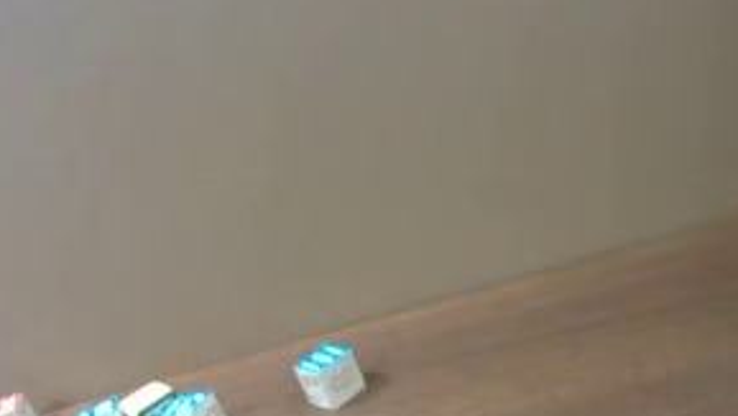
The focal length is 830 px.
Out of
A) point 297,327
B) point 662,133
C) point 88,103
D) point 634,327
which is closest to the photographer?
point 634,327

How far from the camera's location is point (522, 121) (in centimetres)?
59.8

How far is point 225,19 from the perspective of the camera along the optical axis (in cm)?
59.8

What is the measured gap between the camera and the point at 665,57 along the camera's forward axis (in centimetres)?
57.3

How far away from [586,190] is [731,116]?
4.67 inches

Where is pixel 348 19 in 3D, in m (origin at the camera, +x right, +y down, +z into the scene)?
(-0.011, -0.128, 0.588)

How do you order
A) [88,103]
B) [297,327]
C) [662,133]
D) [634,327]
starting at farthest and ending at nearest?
[297,327]
[88,103]
[662,133]
[634,327]

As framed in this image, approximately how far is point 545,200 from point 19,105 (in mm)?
382

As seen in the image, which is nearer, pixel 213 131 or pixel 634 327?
pixel 634 327

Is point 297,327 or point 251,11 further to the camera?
point 297,327

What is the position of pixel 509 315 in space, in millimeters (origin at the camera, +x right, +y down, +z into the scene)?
(102, 77, 585)

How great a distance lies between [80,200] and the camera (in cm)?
65.4

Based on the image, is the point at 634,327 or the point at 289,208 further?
the point at 289,208

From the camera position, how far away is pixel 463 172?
615 millimetres

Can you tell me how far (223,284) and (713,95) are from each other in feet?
1.301

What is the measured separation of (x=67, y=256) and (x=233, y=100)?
18.3 cm

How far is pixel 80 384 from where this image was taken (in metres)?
0.709

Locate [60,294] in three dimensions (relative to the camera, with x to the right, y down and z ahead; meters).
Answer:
(-0.236, 0.069, 0.683)

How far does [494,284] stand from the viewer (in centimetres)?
64.1

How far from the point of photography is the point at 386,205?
630 millimetres

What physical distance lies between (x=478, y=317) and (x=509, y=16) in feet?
0.701

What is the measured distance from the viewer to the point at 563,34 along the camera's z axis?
575mm

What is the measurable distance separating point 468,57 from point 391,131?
0.077 m
